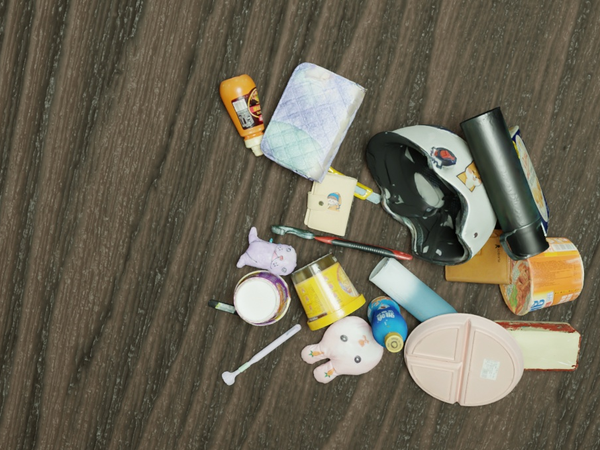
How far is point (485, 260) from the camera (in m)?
1.142
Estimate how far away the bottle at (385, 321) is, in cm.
111.2
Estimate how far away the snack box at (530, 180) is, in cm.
109.8
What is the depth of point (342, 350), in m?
1.180
